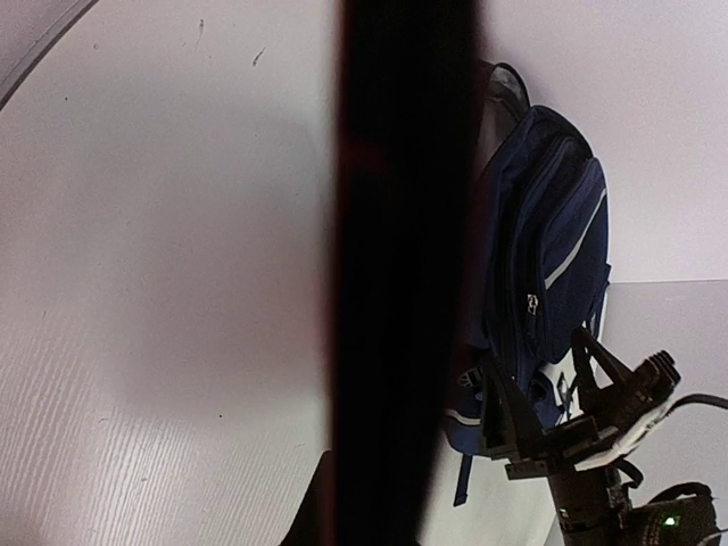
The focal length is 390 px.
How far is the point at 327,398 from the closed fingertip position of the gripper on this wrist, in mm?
263

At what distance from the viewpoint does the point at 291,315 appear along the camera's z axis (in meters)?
0.33

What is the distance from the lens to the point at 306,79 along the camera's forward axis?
1.145 ft

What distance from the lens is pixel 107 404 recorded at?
0.23m

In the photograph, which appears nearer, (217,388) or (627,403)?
(627,403)

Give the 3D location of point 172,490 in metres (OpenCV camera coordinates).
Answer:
(-0.145, 0.179, 0.249)

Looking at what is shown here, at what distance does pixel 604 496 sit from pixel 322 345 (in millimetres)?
272

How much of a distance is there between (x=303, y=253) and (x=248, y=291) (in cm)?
6.1

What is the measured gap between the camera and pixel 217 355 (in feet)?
0.94

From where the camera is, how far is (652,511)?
0.18 meters

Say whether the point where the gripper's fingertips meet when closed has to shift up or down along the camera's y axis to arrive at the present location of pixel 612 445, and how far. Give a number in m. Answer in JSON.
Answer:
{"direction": "down", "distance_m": 0.068}

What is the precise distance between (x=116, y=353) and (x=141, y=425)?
58 mm

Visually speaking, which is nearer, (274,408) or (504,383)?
(504,383)

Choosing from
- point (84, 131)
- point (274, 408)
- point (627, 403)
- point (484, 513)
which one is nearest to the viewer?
point (627, 403)

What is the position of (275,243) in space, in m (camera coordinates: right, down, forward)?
(-0.066, -0.018, 0.323)

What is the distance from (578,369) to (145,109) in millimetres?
427

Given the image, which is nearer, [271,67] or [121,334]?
[121,334]

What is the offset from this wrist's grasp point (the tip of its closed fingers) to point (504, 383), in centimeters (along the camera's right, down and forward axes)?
(11.3, 3.7, 17.5)

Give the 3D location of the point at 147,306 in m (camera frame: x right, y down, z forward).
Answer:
(-0.151, 0.030, 0.255)

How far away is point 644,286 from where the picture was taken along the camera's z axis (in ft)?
2.66

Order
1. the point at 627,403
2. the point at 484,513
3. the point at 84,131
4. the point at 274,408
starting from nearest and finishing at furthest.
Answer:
the point at 627,403
the point at 84,131
the point at 274,408
the point at 484,513

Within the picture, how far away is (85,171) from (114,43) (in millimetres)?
112

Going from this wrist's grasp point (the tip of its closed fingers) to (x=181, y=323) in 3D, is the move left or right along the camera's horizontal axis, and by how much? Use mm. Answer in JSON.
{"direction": "left", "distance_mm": 130}

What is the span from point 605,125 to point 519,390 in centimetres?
47.0

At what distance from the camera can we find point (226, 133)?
0.30 meters

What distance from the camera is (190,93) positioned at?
0.28 metres

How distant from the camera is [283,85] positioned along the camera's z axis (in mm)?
333
